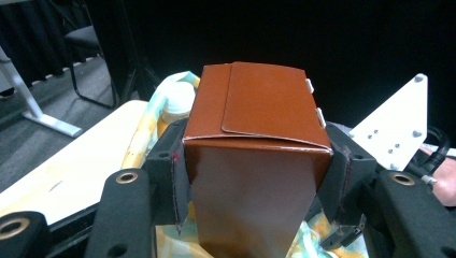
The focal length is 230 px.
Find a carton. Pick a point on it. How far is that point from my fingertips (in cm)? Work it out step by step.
Where the fingertips would meet: at (249, 142), depth ≈ 11.2 cm
Carton: at (258, 152), depth ≈ 8.0 cm
Forward = object depth − fingertip depth = 8.0 − 11.2 = -3.2 cm
Right of the fingertips ≈ 0.0 cm
Down from the fingertips ≈ 0.1 cm
Total distance = √(forward² + right² + down²) = √((-3.2)² + 0.0² + 0.1²) = 3.2 cm
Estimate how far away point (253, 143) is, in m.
0.080
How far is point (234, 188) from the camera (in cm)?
9.1
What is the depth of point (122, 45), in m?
1.252
